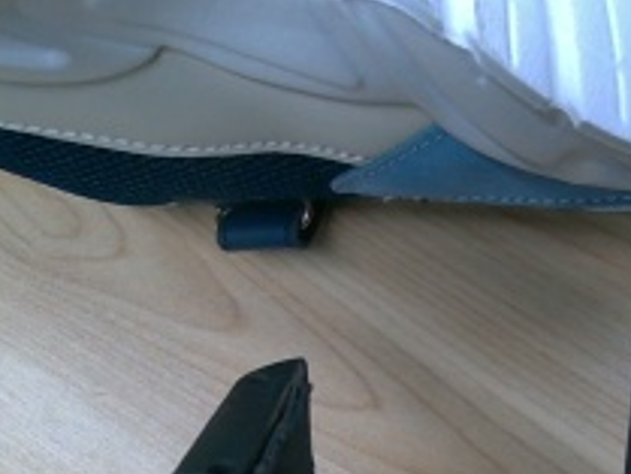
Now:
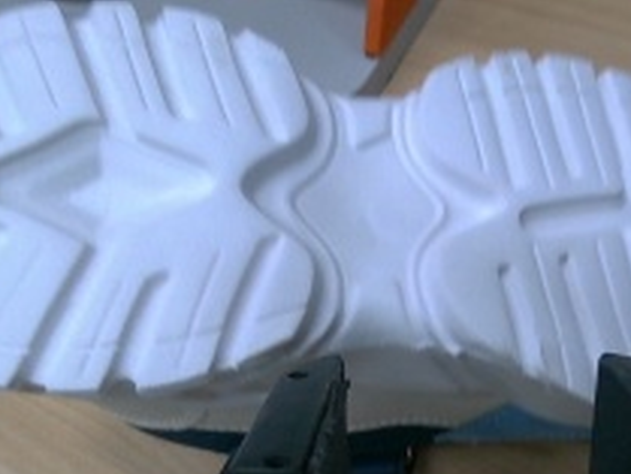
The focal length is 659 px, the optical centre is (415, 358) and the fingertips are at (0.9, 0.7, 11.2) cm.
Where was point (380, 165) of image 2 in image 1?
out of view
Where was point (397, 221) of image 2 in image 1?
out of view
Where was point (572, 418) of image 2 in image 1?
[525, 158]
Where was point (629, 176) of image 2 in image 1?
out of view
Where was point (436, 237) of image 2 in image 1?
out of view
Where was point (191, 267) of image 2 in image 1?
out of view
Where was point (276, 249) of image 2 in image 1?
out of view
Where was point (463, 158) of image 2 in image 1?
out of view
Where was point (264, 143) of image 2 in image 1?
out of view
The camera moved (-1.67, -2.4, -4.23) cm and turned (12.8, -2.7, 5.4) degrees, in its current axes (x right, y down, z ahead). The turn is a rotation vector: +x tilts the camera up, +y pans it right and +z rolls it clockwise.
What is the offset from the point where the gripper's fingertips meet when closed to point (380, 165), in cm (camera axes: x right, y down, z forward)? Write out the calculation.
In image 1: out of view, so can't triangulate
Depth by eye: about 14.7 cm
Right of the camera = (x - centre x) * depth / focal length = (380 - 415) * 14.7 / 659 = -0.8 cm
Down from the camera = (y - centre y) * depth / focal length = (165 - 358) * 14.7 / 659 = -4.3 cm
Offset = (right, down, depth) - fingertips = (-0.8, -4.3, 14.7) - (0.9, 0.7, 11.2) = (-1.7, -5.0, 3.5) cm
Would closing now pinch that exact spot? no
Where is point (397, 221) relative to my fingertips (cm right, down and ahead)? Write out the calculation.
In image 1: out of view, so can't triangulate
Depth by eye: about 14.2 cm
Right of the camera = (x - centre x) * depth / focal length = (397 - 415) * 14.2 / 659 = -0.4 cm
Down from the camera = (y - centre y) * depth / focal length = (221 - 358) * 14.2 / 659 = -3.0 cm
Offset = (right, down, depth) - fingertips = (-0.4, -3.0, 14.2) - (0.9, 0.7, 11.2) = (-1.3, -3.7, 3.0) cm
Would closing now pinch that exact spot? no
